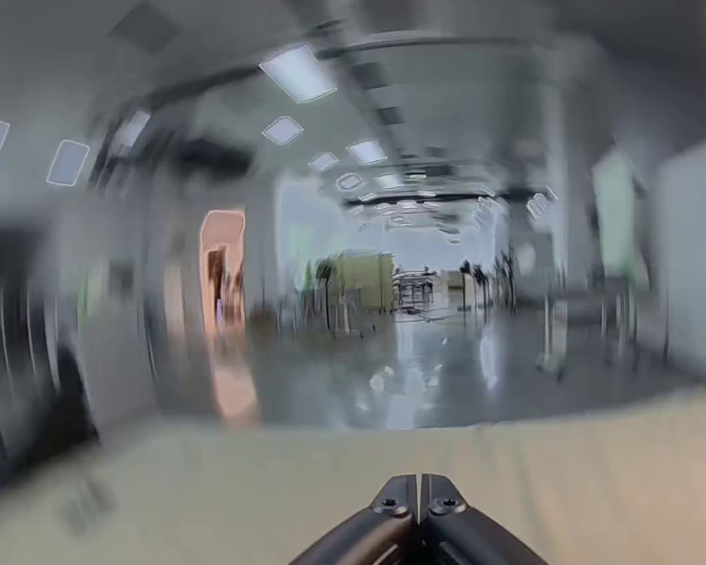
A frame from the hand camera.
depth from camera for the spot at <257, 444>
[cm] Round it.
96 cm

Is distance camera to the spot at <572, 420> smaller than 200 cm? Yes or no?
yes

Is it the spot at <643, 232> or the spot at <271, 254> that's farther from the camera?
the spot at <271, 254>

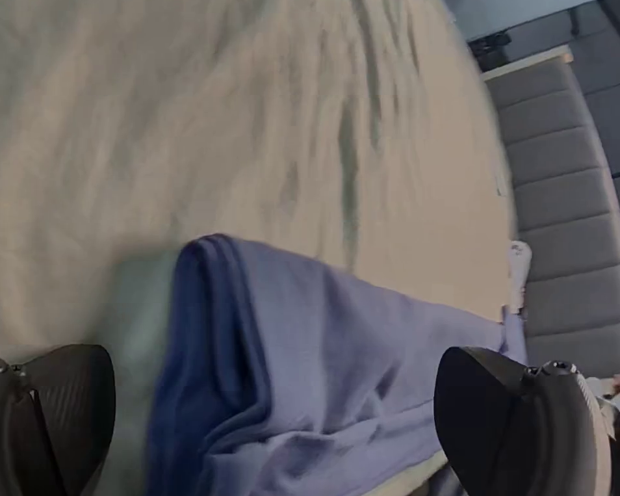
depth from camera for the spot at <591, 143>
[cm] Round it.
97 cm

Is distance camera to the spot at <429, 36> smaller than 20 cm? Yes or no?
no

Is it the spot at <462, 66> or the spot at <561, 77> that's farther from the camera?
the spot at <561, 77>

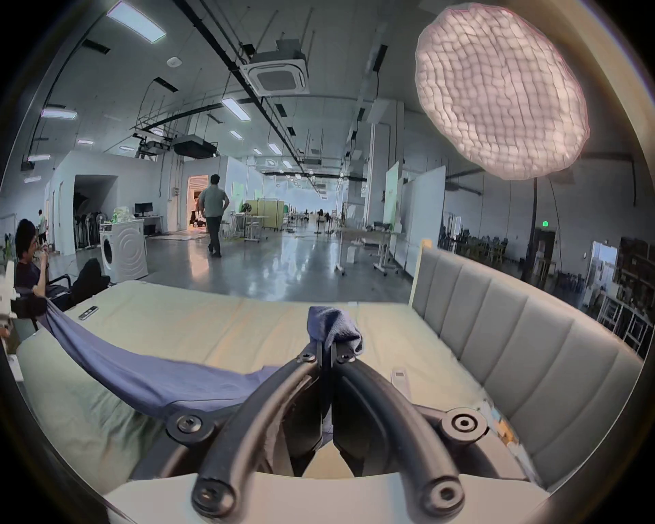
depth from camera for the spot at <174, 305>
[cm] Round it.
76 cm

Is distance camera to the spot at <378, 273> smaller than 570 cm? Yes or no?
yes

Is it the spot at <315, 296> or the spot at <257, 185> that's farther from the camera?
the spot at <257, 185>

